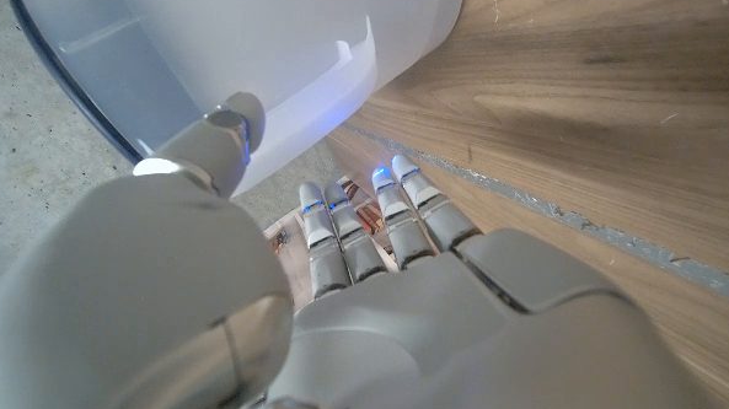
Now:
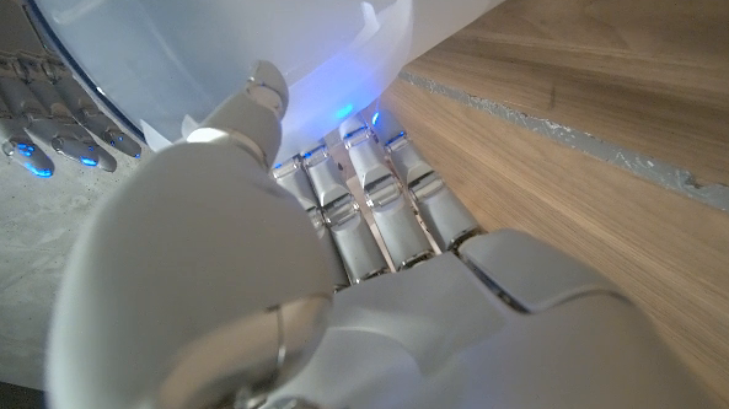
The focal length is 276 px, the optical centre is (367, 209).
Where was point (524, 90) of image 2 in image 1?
[452, 148]
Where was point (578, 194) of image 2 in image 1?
[502, 226]
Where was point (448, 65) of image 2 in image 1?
[400, 129]
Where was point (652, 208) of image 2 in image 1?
[544, 232]
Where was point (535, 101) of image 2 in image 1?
[460, 156]
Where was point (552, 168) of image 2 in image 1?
[482, 206]
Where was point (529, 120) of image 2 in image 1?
[459, 170]
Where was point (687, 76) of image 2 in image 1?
[534, 142]
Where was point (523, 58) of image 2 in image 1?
[446, 126]
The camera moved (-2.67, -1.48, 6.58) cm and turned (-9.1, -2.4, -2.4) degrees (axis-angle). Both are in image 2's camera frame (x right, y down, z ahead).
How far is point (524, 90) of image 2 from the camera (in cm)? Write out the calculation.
In image 1: (452, 148)
Lens distortion: small, but non-square pixels can throw off triangulation
Depth by eye: about 27.6 cm
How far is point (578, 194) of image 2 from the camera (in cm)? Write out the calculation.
In image 1: (502, 226)
Lens distortion: small
Without the rotation = (502, 226) rotated by (9.1, 2.4, 2.4) degrees = (517, 188)
Disparity in x = 517 - 578 = -61 px
Pixels from centre = 517 - 367 = 150 px
Depth = (focal length * move right - pixels from centre * move ahead) / disparity = (276 * (-2.67) - 150 * 6.58) / (-61) = (-736.92 - 987) / (-61) = -1723.92 / (-61) = 28.3 cm
